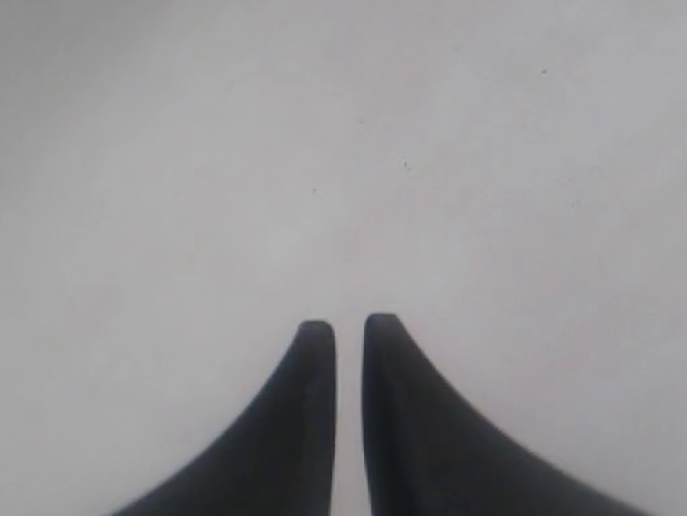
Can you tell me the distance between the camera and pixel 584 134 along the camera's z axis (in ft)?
1.07

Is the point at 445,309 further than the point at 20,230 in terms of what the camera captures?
No

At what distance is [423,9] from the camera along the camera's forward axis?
1.123 ft

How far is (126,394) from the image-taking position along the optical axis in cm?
40.7

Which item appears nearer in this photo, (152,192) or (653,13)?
(653,13)

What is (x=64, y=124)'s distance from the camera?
15.98 inches

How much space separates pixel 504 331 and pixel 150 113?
9.42 inches

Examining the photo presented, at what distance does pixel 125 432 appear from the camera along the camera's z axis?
0.41m

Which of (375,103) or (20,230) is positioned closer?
(375,103)

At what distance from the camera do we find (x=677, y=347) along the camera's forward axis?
1.052 ft

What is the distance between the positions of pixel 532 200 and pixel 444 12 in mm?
107

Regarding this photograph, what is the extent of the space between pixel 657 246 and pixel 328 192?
0.17 metres

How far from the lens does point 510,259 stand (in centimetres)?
34.0

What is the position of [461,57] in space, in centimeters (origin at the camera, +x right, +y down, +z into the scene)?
(6.1, -10.4, 33.9)

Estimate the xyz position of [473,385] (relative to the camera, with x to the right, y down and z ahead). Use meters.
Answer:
(0.069, 0.067, 0.349)

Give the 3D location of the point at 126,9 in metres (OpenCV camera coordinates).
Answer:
(-0.129, -0.147, 0.388)

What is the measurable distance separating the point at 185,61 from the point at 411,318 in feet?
0.65

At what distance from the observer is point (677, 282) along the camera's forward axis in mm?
319

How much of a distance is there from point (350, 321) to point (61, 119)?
22.0 cm

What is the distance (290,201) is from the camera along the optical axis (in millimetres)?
370

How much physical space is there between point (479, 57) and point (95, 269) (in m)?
0.26
